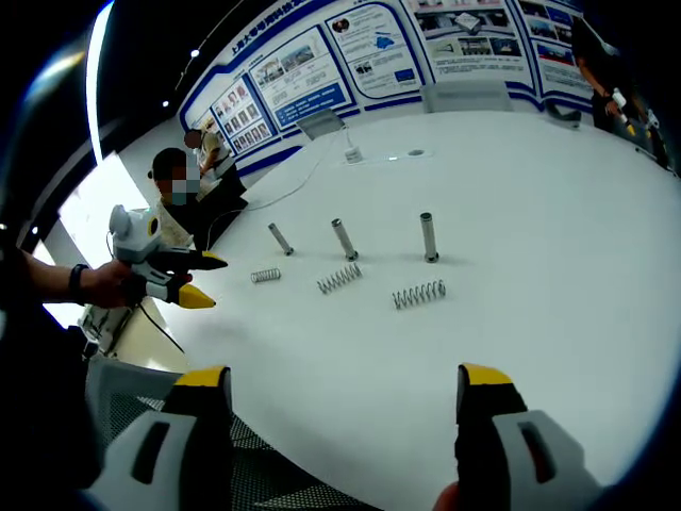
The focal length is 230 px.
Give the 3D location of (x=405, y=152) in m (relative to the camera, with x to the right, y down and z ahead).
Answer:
(0.155, -0.280, 0.504)

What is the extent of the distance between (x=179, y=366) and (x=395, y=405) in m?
2.020

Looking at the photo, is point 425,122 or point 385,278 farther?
point 425,122

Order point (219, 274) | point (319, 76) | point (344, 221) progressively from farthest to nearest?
point (319, 76) > point (219, 274) > point (344, 221)

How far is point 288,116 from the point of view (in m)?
2.283

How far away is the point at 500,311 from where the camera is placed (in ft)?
0.541

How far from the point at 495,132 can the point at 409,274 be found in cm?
57.1

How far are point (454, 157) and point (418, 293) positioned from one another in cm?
36.7

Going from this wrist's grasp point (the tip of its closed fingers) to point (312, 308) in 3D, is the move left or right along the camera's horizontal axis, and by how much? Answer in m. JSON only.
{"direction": "left", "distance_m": 0.042}

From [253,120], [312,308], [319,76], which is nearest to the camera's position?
[312,308]

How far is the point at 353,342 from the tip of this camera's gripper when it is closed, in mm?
81

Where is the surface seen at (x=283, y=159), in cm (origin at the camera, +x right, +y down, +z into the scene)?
(-86.9, -148.7, 288.0)

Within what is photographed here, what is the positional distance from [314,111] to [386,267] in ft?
8.427

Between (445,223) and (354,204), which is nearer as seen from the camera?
(445,223)

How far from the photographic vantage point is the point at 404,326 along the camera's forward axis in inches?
7.76

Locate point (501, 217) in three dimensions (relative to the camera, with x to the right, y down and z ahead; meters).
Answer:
(0.209, -0.061, 0.241)

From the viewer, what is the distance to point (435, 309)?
0.197 meters

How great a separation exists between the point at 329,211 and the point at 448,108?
2.837ft

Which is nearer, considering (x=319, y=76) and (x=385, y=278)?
(x=385, y=278)

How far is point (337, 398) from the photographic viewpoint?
0.553 ft

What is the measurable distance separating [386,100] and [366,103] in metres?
0.217

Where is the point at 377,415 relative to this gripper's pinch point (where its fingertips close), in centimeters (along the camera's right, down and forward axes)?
(2.2, 5.9, 2.1)

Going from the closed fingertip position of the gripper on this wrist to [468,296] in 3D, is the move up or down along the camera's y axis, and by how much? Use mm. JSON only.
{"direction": "up", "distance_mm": 30}

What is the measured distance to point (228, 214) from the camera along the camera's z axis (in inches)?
24.42

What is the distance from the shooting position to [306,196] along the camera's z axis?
50.8 cm

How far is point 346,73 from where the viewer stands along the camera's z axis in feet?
5.352

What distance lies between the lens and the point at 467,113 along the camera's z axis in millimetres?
682
